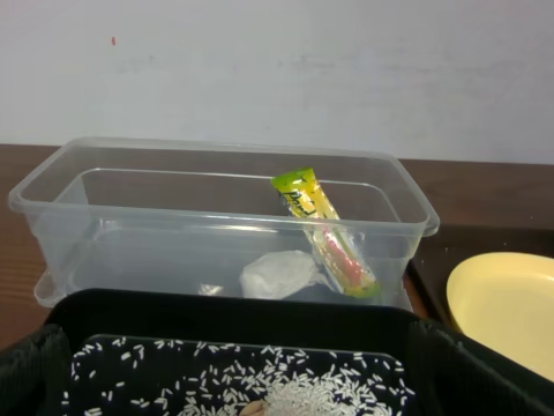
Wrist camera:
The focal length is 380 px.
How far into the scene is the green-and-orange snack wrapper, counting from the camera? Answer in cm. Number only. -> 34.2
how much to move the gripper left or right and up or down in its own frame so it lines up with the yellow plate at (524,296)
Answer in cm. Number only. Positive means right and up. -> +26.1, -14.6
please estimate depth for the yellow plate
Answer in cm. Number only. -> 33.5
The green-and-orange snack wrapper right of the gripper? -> Yes
